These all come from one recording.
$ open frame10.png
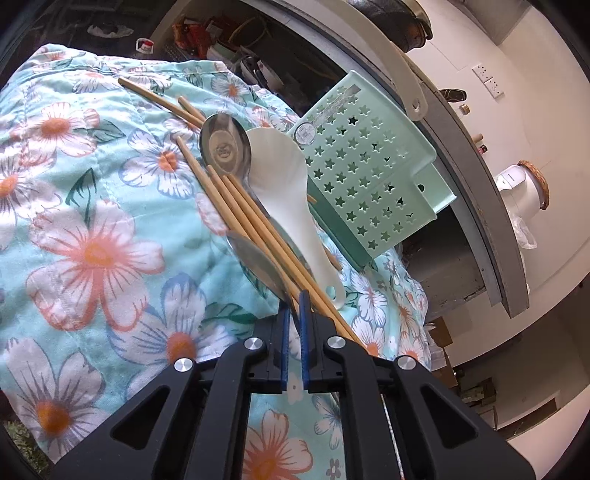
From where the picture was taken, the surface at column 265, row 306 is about 5.2 in away.
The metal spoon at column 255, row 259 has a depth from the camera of 4.1 in.
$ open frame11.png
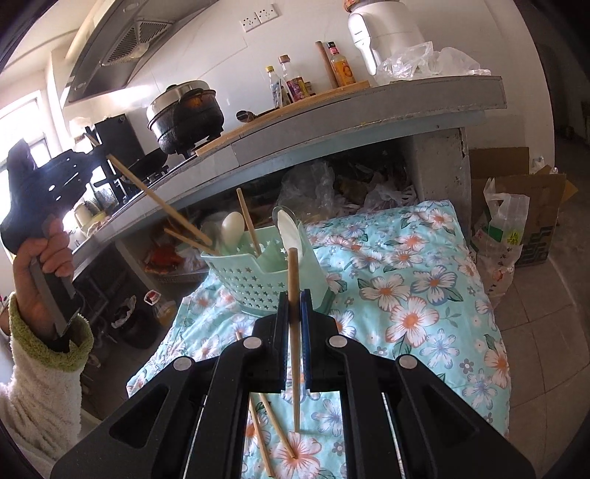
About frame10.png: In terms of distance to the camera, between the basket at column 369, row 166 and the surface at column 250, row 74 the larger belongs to the surface at column 250, row 74.
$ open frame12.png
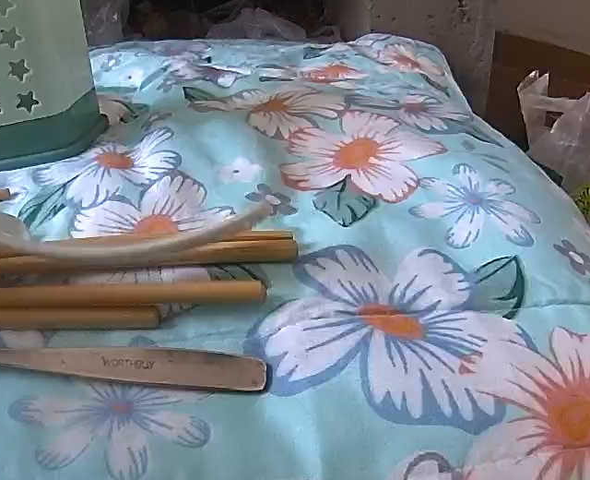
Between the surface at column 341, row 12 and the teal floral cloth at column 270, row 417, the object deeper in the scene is the surface at column 341, row 12.
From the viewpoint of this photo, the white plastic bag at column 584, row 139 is 23.0 in away.
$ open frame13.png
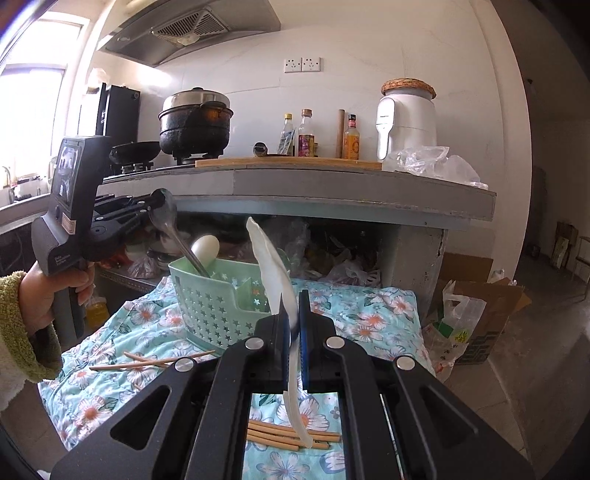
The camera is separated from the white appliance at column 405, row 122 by 23.9 in.
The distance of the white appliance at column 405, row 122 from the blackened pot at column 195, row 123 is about 27.2 in.
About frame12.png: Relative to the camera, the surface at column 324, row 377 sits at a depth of 5.6 in.
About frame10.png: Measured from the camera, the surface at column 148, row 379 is 2.5 in away.
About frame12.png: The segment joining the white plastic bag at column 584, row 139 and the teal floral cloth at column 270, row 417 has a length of 23.2 in.
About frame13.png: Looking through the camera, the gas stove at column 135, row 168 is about 25.8 in away.
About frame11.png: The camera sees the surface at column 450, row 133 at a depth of 13.8 in.
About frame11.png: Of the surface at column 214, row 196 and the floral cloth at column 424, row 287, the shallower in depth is the floral cloth at column 424, row 287.
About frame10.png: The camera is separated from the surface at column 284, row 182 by 7.3 in.
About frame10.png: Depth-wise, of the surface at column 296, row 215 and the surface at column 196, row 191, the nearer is the surface at column 196, row 191.
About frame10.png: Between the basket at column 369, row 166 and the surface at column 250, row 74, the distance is 27.4 in.
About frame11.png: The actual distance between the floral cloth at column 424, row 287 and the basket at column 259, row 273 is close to 9.1 in.
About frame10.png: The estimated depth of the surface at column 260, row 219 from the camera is 6.6 in.
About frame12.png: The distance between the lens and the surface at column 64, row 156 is 9.9 in.
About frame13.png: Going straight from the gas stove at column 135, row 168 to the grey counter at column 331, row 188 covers 28.1 in.
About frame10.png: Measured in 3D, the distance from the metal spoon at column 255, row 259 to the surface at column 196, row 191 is 2.8 in.
